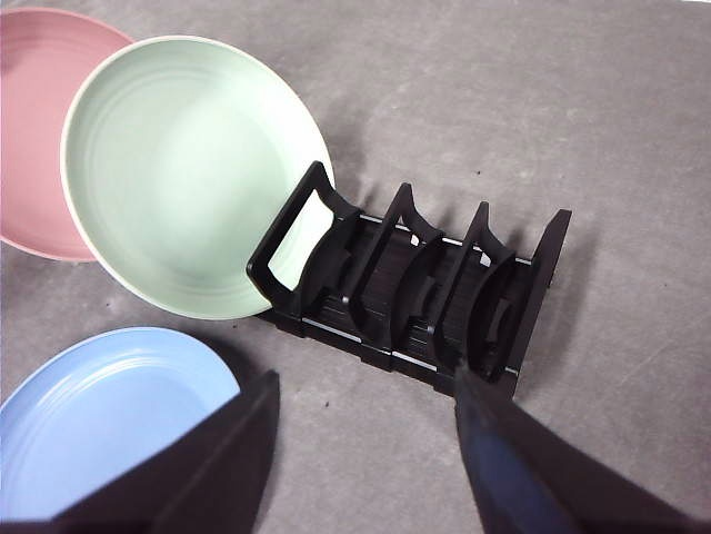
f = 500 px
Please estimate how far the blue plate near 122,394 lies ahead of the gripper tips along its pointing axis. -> 8.4 in.
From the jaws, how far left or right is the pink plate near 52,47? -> Left: 10.1 in.
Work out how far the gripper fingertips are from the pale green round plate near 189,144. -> 11.9 in.
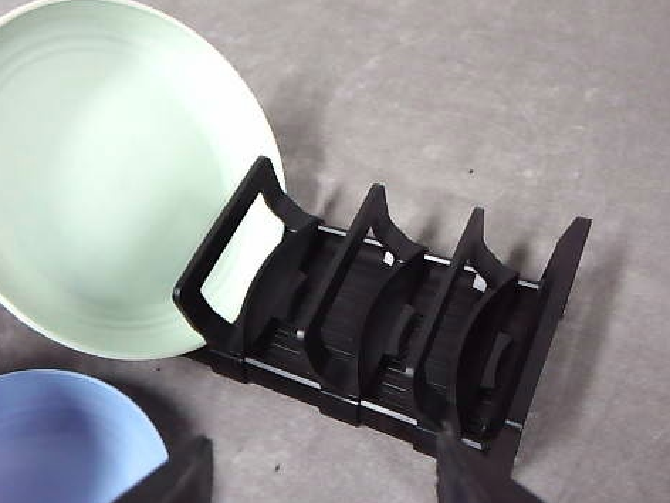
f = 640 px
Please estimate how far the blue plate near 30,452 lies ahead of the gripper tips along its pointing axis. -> 8.5 in.
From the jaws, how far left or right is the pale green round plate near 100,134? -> Left: 5.0 in.
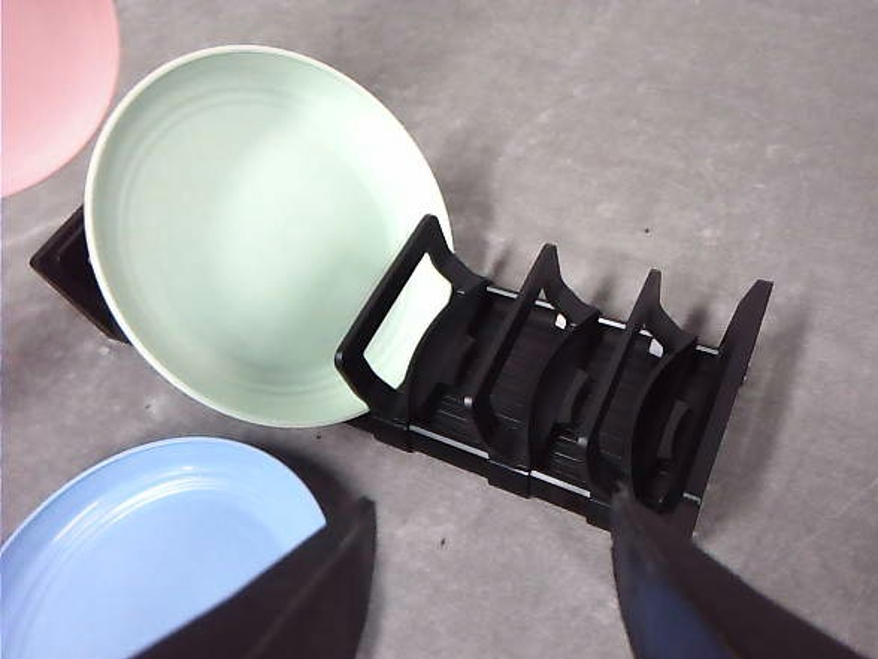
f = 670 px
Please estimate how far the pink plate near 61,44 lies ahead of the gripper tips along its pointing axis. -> 9.8 in.
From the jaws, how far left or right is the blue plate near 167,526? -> Left: 7.1 in.
